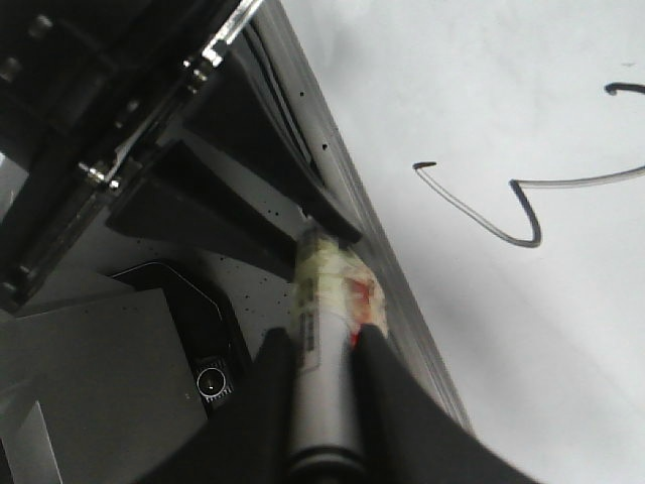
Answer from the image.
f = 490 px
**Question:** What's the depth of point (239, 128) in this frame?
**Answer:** 13.9 cm.

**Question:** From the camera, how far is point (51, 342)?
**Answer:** 57.4 cm.

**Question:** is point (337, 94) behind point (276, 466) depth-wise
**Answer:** Yep.

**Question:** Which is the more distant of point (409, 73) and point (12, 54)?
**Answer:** Point (409, 73).

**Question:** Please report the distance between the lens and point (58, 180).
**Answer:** 14.1 cm.

